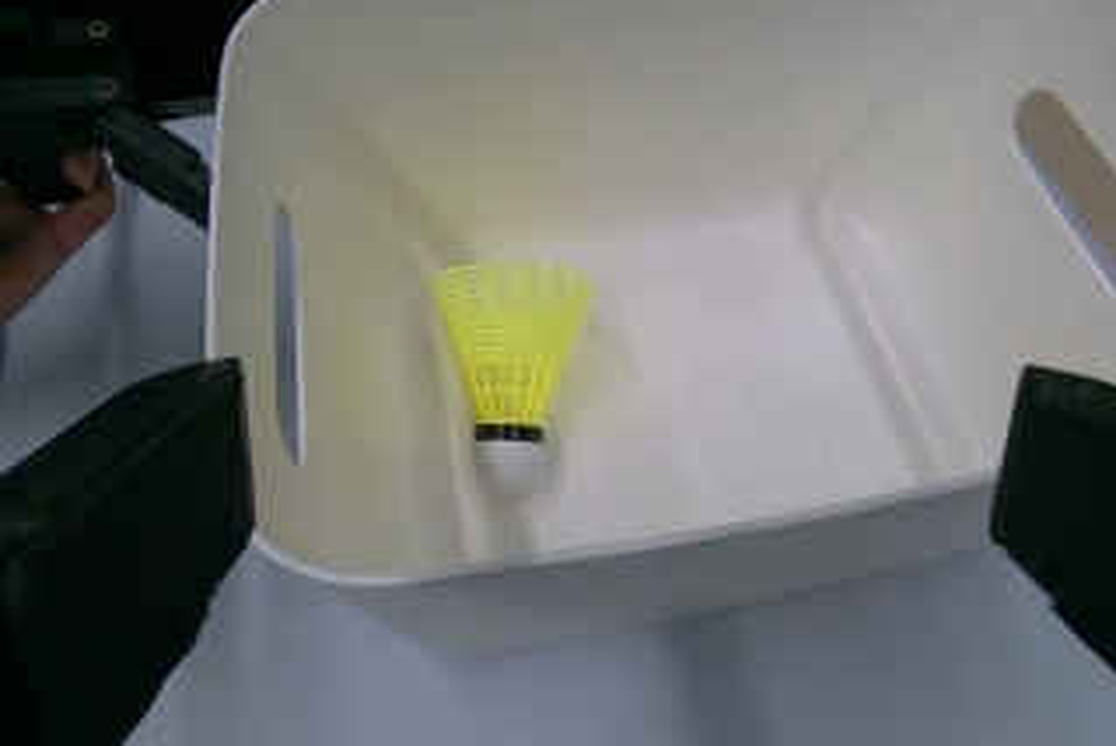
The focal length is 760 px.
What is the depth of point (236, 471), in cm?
7.6
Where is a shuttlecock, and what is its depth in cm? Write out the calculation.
Position in the image: (509, 355)
Edges: (512, 264), (512, 488)
Apparent size = 488 - 264 = 224 px
True size: about 8.7 cm
Distance = focal length * true size / apparent size = 760 * 8.7 / 224 = 29.5 cm
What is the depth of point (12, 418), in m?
0.311
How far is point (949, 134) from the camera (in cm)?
29.5
